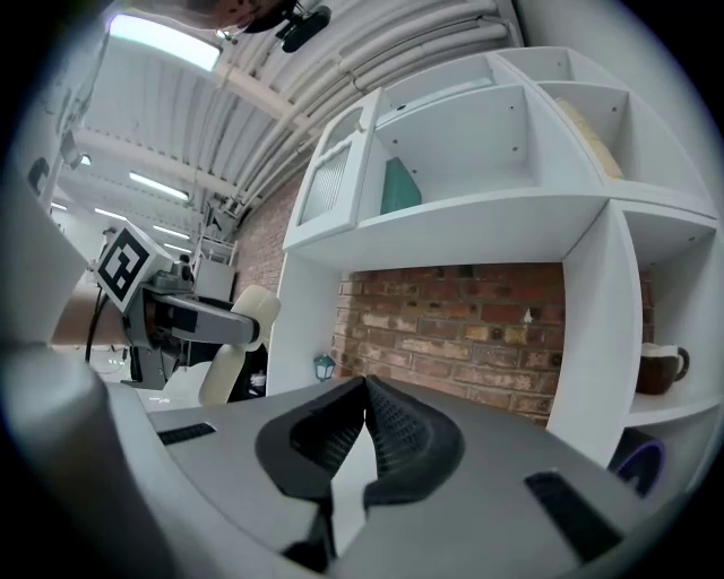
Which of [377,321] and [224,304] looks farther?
[377,321]

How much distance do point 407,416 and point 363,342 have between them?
624 millimetres

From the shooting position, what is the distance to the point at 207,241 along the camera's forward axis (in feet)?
7.70

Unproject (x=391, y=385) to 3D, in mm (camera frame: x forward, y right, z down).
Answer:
(93, 16, 57)

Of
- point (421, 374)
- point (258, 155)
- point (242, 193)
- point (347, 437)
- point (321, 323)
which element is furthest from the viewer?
point (242, 193)

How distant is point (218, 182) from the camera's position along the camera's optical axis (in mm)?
2264

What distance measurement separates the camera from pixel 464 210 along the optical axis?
0.732ft

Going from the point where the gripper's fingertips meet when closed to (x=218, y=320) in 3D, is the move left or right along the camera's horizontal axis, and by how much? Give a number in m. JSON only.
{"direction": "left", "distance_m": 0.116}

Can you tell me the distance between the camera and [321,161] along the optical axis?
0.52 metres

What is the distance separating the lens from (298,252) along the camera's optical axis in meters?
0.53

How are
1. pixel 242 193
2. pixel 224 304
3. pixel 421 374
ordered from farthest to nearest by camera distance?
pixel 242 193 > pixel 421 374 > pixel 224 304

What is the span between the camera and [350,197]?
1.114ft

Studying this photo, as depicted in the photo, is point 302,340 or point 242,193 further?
point 242,193

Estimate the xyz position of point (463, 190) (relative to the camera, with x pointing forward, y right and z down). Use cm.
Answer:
(46.1, 31.8, -31.7)

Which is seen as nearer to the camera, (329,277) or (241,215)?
(329,277)

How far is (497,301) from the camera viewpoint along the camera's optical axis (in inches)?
16.36

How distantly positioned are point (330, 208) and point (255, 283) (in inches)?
64.19

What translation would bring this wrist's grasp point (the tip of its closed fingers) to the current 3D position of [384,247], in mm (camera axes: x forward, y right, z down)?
(302, 55, -155)

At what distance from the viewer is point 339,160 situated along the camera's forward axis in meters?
0.45

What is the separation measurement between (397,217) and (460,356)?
1.405 feet

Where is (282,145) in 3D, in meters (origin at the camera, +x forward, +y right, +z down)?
(1.483, -0.922, -1.620)

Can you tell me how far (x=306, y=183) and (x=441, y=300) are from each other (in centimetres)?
61.6

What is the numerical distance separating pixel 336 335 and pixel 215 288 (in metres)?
2.46

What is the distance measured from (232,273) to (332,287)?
250.8 cm

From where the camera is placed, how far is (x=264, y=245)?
1.69m

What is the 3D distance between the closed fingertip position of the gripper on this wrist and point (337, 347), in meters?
0.69

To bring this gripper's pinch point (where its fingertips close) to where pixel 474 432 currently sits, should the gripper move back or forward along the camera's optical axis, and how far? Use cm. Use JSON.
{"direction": "back", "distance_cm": 6.3}
